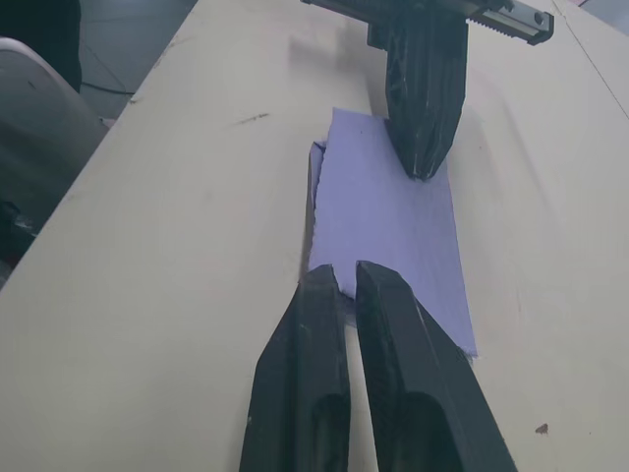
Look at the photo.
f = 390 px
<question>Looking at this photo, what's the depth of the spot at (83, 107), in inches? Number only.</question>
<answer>11.1</answer>
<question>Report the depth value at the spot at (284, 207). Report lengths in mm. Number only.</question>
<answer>140</answer>
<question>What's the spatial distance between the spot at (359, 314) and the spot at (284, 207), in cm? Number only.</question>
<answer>6.2</answer>
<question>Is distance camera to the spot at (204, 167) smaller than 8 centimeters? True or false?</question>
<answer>False.</answer>
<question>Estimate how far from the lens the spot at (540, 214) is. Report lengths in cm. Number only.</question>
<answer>21.7</answer>
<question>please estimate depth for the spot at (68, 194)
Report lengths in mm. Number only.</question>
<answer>113</answer>
